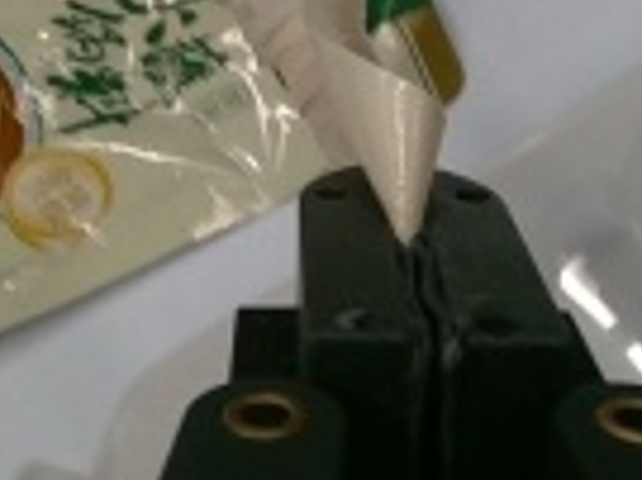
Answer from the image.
measured depth of point (444, 263)	0.089 meters.
distance camera to point (401, 178)	0.103 meters.
point (26, 401) camera distance	0.260 meters.
range to point (425, 463)	0.082 meters.
point (387, 449) depth	0.079 meters.
camera proximity point (539, 396) vs point (11, 106)	Point (539, 396).
